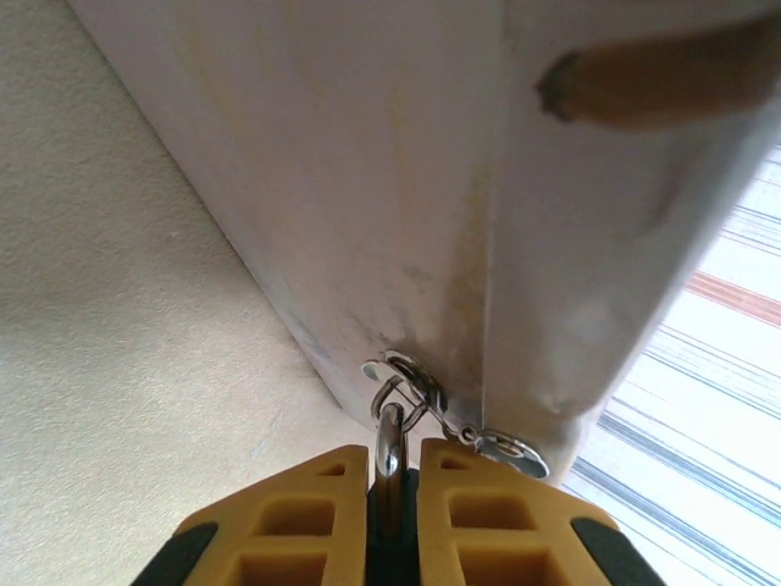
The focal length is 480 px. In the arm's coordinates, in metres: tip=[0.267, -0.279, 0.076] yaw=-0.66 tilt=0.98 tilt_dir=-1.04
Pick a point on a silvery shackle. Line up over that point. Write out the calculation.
Silvery shackle: at (388, 441)
Where the gripper would land: (199, 330)
Offset right in the image: about -0.002 m
Offset up in the image: about 0.015 m (measured parallel to the ground, though from here the point appears below the landing spot)
Image right, in the arm's axes = (cos(yaw), sin(yaw)) = (cos(-0.66), sin(-0.66)) = (0.790, -0.613)
Image up, in the arm's axes = (-sin(yaw), cos(yaw)) = (0.613, 0.790)
Move = offset right * image right + offset up * image up = -0.002 * (0.790, -0.613) + 0.015 * (0.613, 0.790) = (0.008, 0.013) m
Goal = tip + move = (0.267, -0.279) + (0.008, 0.013) = (0.275, -0.266) m
Distance to move = sqrt(0.008^2 + 0.013^2) = 0.015 m
Lined up already (within 0.02 m)? 0.015 < 0.02, so yes
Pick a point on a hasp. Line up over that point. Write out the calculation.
Hasp: at (409, 377)
Where the gripper would land: (199, 330)
Offset right in the image: about 0.010 m
Offset up in the image: about 0.014 m (measured parallel to the ground, though from here the point appears below the landing spot)
Image right, in the arm's axes = (cos(yaw), sin(yaw)) = (cos(-0.66), sin(-0.66)) = (0.790, -0.613)
Image up, in the arm's axes = (-sin(yaw), cos(yaw)) = (0.613, 0.790)
Move = offset right * image right + offset up * image up = 0.010 * (0.790, -0.613) + 0.014 * (0.613, 0.790) = (0.016, 0.005) m
Goal = tip + move = (0.267, -0.279) + (0.016, 0.005) = (0.283, -0.274) m
Distance to move = sqrt(0.016^2 + 0.005^2) = 0.017 m
Lined up already (within 0.02 m)? 0.017 < 0.02, so yes
